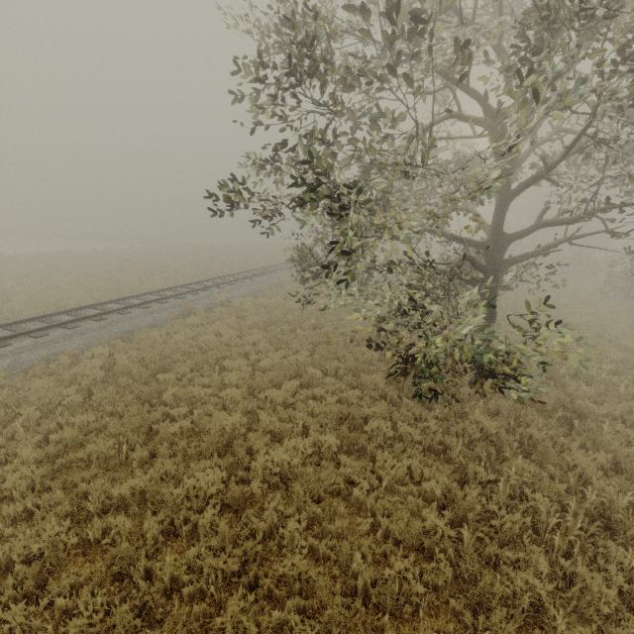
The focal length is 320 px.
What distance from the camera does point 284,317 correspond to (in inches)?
598

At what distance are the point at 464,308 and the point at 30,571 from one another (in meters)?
18.9

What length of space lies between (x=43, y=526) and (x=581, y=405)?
37.8ft

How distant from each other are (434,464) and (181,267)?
91.2 ft

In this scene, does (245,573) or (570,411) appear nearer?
(245,573)

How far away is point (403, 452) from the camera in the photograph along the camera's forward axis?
671 centimetres

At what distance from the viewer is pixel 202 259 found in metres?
33.0

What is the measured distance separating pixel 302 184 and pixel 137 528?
6261 mm

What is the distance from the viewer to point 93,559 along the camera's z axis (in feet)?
15.7

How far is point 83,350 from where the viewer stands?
1095cm

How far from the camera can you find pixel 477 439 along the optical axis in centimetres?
730

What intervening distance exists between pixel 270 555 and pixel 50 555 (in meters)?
3.11

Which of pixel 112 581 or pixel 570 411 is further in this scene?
pixel 570 411

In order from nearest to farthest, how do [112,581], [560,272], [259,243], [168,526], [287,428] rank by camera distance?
1. [112,581]
2. [168,526]
3. [287,428]
4. [560,272]
5. [259,243]

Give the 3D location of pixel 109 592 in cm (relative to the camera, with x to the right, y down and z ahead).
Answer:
(-286, 380, 437)

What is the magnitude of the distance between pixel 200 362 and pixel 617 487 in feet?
33.8

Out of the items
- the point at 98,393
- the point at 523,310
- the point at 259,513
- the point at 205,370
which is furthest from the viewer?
the point at 523,310

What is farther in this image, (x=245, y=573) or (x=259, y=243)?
(x=259, y=243)

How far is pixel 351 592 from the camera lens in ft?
14.7

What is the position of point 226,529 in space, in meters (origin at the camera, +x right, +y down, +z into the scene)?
(-1.35, 3.16, 4.71)

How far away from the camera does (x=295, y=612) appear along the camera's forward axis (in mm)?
3979
